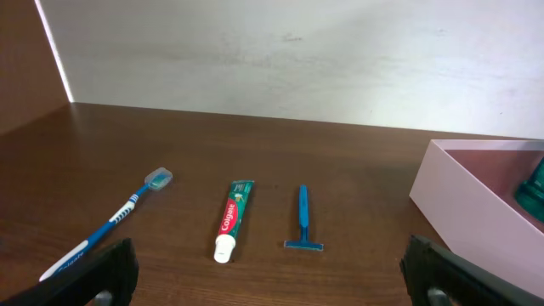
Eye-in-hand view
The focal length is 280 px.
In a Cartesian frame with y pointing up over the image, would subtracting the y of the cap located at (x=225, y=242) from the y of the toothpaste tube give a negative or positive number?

Positive.

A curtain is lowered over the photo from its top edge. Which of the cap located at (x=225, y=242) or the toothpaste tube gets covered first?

The toothpaste tube.

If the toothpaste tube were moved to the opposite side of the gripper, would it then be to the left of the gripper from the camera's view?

No.

